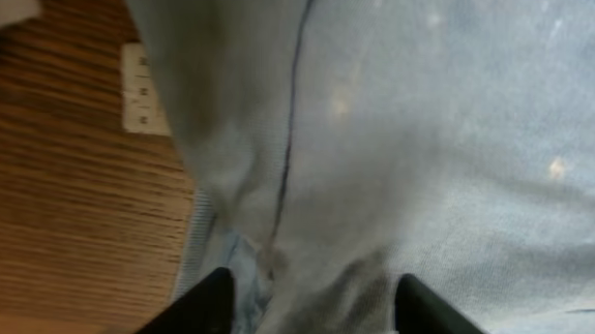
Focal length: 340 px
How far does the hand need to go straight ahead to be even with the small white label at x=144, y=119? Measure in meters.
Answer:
0.029 meters
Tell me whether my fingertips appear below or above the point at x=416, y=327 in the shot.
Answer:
above
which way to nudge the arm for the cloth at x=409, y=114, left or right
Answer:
right
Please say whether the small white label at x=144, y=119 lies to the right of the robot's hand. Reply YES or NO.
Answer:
NO
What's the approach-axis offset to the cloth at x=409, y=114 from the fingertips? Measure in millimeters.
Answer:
28 millimeters
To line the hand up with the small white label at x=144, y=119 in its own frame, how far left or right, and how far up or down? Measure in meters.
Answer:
left 0.053 meters, then up 0.040 meters
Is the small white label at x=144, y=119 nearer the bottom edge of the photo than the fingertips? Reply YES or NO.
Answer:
NO
